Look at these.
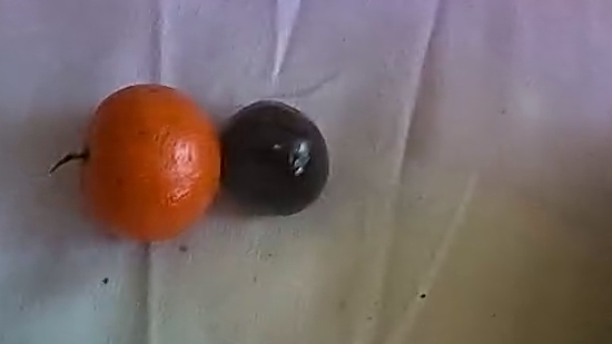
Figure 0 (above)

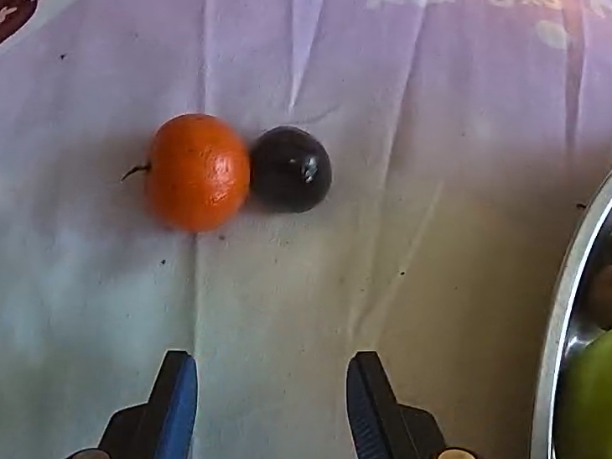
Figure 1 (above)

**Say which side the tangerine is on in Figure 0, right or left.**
left

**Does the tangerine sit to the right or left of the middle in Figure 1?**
left

